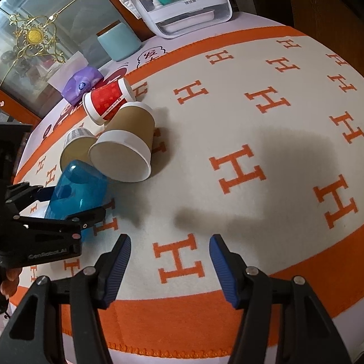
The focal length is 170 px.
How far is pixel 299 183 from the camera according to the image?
140 mm

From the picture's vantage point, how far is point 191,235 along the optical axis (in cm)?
15.9

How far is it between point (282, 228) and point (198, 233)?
3.20 inches

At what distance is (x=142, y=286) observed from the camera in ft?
0.504

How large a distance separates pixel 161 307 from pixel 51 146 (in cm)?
48.7

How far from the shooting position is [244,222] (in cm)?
14.7

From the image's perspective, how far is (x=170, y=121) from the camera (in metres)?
0.227

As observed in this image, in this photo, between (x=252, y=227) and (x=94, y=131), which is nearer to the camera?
(x=252, y=227)

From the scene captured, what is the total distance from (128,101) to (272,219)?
266mm

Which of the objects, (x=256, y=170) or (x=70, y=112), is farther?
(x=70, y=112)

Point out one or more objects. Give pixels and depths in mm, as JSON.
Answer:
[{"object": "brown cup", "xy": [127, 146], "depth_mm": 150}, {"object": "cloth", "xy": [267, 174], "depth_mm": 155}]

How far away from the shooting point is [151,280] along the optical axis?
15.3cm

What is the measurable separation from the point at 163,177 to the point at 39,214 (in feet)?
0.662

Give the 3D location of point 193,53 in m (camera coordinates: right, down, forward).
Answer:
(0.029, -0.277, 0.292)

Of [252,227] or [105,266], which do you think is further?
[252,227]

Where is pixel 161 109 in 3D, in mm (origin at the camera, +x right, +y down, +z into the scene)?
(-30, -111, 244)

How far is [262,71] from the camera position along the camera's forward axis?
0.683ft

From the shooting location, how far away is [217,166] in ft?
0.581
